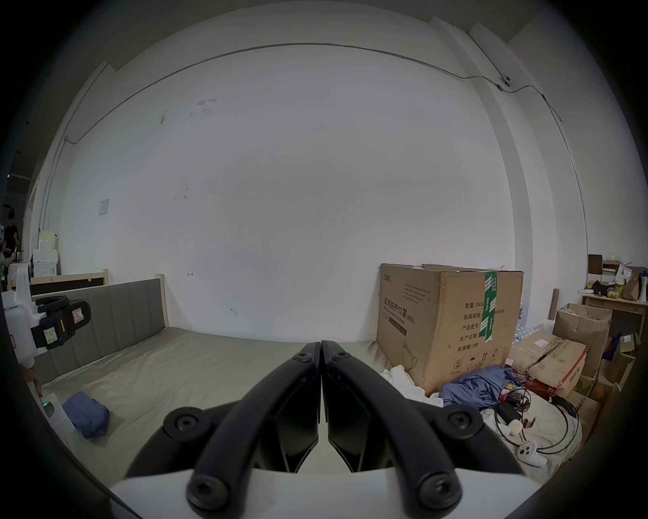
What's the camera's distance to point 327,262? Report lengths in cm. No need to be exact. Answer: Around 114 centimeters.
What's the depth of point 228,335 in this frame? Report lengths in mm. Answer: Approximately 1124 millimeters.
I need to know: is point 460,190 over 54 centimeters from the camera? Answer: yes
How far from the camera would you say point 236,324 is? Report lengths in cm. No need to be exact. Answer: The camera is 113 centimeters from point 236,324.
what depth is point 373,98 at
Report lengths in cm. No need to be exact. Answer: 114 centimeters.
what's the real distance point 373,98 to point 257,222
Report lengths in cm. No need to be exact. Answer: I get 132 centimeters.
